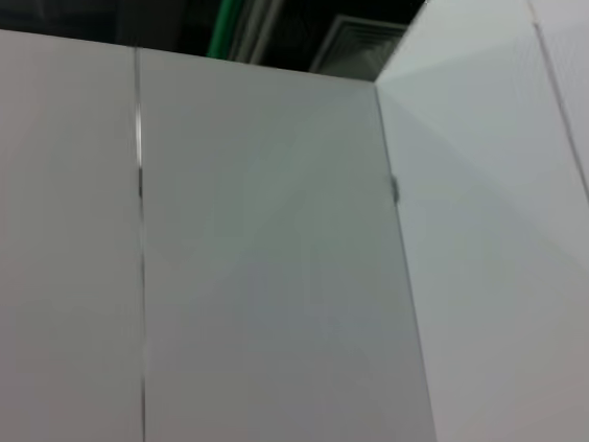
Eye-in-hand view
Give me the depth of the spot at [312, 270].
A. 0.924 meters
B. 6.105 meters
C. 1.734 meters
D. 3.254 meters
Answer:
A. 0.924 meters
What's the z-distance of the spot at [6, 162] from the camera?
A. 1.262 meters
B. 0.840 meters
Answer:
B. 0.840 meters
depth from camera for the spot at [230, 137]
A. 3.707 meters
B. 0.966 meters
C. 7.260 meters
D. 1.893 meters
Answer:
B. 0.966 meters
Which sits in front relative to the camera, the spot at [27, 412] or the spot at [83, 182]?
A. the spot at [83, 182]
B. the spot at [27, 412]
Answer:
B. the spot at [27, 412]
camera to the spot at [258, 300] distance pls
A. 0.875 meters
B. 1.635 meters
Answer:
A. 0.875 meters
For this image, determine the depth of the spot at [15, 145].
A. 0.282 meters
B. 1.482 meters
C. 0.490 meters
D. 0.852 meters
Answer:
D. 0.852 meters
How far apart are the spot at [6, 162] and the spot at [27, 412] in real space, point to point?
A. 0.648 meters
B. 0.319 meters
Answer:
B. 0.319 meters
